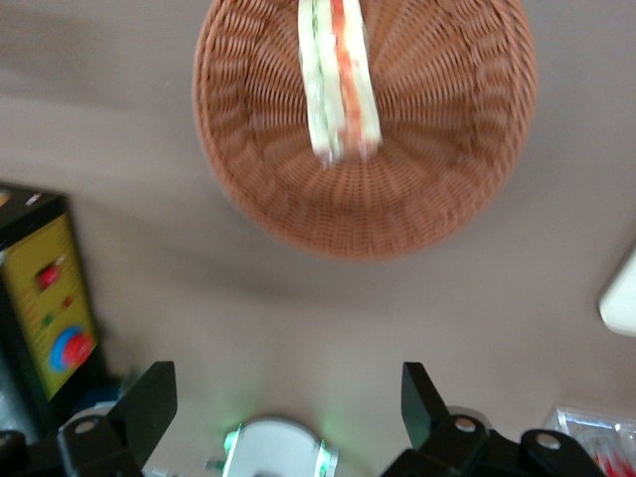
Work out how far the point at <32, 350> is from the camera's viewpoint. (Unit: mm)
461 millimeters
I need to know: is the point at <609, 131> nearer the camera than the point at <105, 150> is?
yep
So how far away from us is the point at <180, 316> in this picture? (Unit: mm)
559 millimeters
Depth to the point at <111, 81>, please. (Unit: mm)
403 millimeters
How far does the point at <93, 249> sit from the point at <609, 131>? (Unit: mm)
612 millimeters
